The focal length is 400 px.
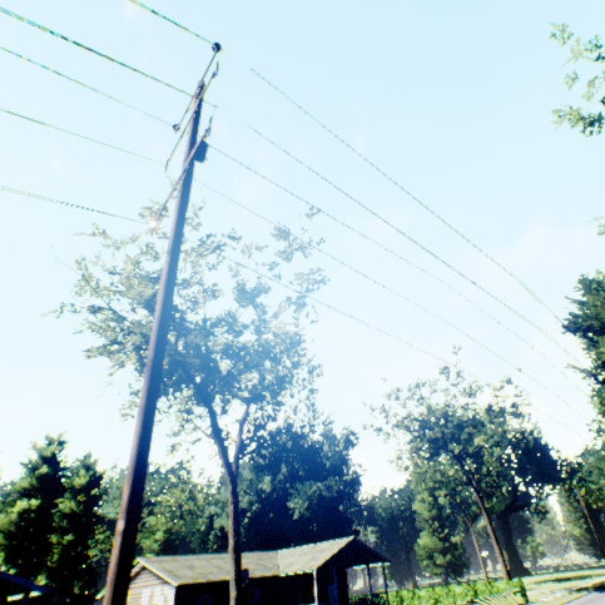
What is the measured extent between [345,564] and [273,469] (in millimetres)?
19593

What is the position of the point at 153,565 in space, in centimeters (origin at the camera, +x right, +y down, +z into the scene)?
(-1172, 2096, 3341)

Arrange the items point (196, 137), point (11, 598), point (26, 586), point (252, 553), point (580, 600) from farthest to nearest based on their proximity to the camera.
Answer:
point (252, 553), point (580, 600), point (11, 598), point (26, 586), point (196, 137)

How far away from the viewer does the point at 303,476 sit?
5893 centimetres

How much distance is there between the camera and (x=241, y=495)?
56459 mm

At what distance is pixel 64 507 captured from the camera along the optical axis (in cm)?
5806

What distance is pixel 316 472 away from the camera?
59790 millimetres

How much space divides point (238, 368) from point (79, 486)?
55.8 m

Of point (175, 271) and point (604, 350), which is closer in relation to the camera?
point (175, 271)

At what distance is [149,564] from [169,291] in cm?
3682

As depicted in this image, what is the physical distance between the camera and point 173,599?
1216 inches

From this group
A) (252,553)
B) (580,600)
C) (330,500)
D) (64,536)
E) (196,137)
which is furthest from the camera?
(64,536)

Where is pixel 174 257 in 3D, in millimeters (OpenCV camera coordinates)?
(-1700, -615, 5544)

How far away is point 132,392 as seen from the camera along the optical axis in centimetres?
2672

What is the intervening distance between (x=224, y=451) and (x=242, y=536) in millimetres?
38970

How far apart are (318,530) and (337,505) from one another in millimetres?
5323

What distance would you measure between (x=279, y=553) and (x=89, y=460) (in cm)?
3921

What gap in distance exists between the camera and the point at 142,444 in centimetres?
415

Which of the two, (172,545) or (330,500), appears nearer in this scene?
(330,500)

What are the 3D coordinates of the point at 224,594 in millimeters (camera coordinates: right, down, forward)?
(-6125, 23602, 33521)

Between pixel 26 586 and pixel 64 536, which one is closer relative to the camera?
pixel 26 586

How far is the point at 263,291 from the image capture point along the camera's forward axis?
21.8 meters

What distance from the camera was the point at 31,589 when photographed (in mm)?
19187
